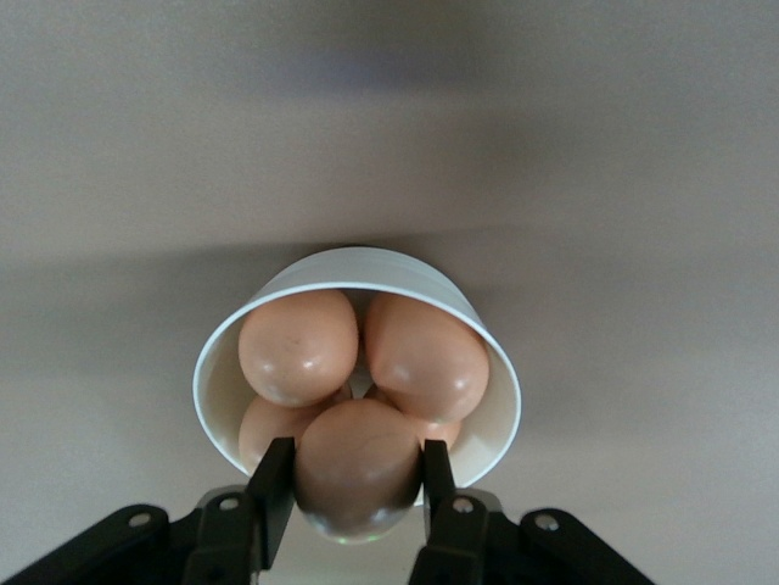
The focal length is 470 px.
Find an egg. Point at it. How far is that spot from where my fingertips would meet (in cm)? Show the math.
Where the fingertips would meet: at (361, 466), depth: about 16.4 cm
Egg: at (298, 338), depth: about 15.3 cm
Forward = object depth - fingertip depth = 15.3 - 16.4 = -1.1 cm
Right of the fingertips: about -2.0 cm
Down from the fingertips: about -4.6 cm
Total distance = sqrt(forward^2 + right^2 + down^2) = sqrt((-1.1)^2 + (-2.0)^2 + (-4.6)^2) = 5.1 cm
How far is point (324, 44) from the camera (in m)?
0.150
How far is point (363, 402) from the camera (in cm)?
15.4
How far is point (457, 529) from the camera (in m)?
0.107
